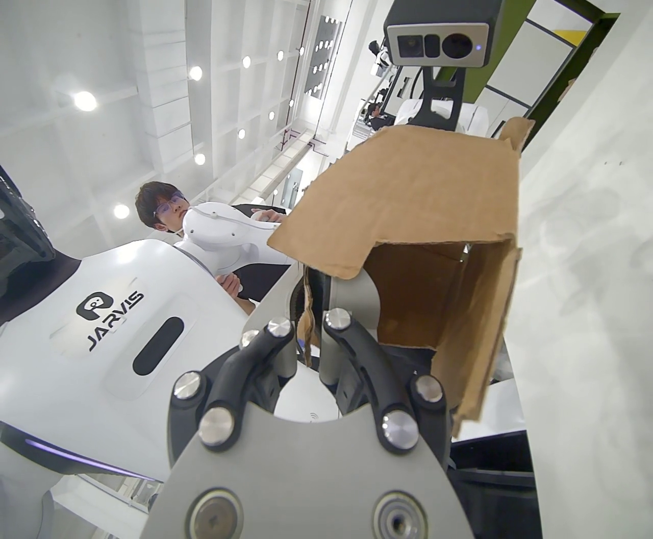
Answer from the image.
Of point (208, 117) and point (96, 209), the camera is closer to point (96, 209).
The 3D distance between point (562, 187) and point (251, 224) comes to 53 cm.
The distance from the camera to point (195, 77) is 391 cm.
